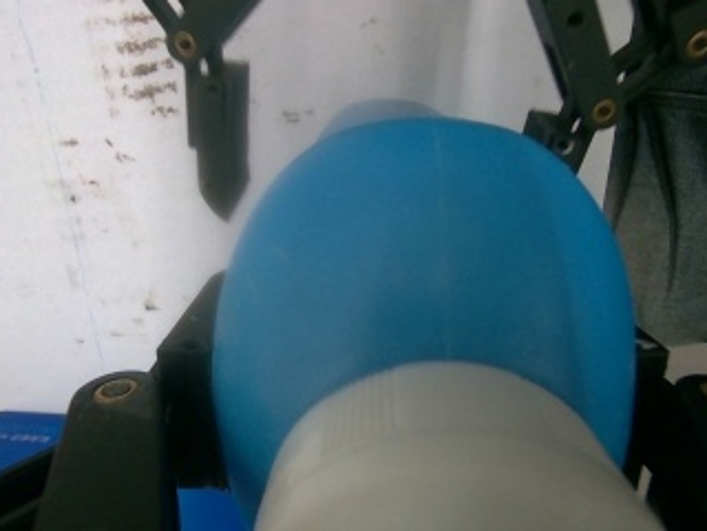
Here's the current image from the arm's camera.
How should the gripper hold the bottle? Grip it gently but firmly around the sides so it doesn't get squeezed or slip.
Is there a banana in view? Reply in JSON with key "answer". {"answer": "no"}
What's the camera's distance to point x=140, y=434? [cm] 6.1 centimetres.
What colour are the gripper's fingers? The gripper's fingers are black.
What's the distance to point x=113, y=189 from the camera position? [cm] 26.9 centimetres.
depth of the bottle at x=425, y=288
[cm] 6.8 centimetres.
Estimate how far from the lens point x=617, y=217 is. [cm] 36.9 centimetres.
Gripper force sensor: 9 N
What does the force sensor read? The gripper force sensor reads 9 N.
